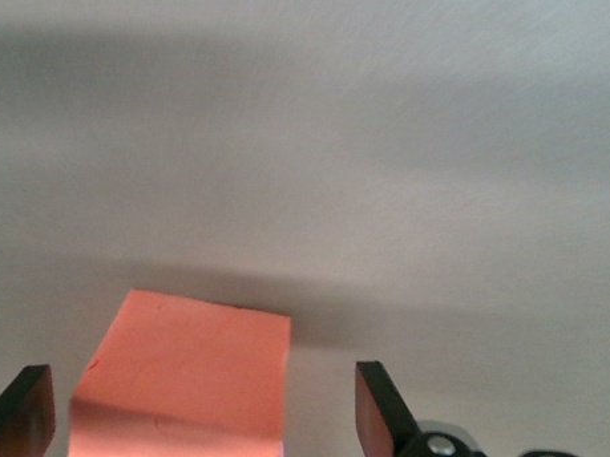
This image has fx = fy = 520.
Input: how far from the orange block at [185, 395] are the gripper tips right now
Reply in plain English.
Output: Looks like 2.1 cm.
